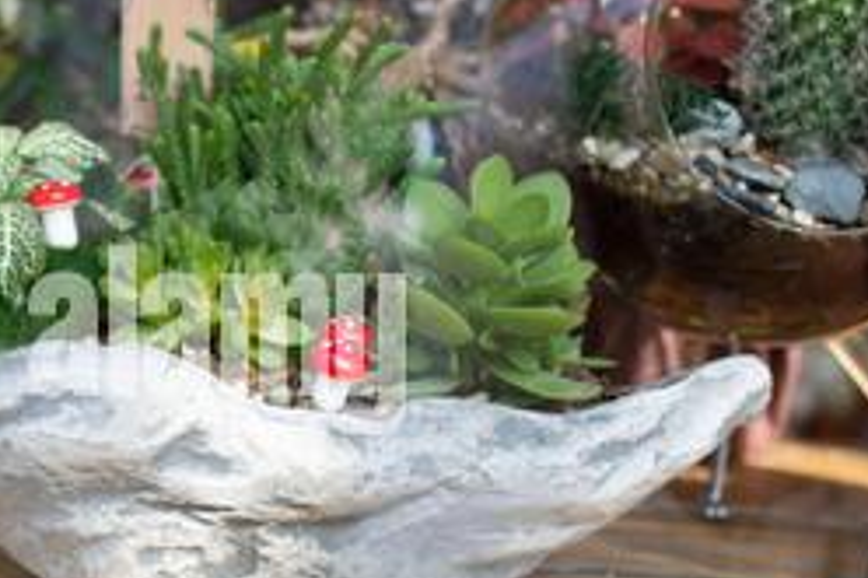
Give the 3D distance separating the stone planter located at (271, 478) and the point at (211, 394). Answer: about 0.031 m
What's the range from the camera to the red mushroom figurine located at (341, 362)? Answer: about 0.901 m
camera to the stone planter located at (271, 478) distance pls Answer: about 0.886 m
Camera-to-rock planter with succulents located at (246, 376) range? Answer: about 0.907 m
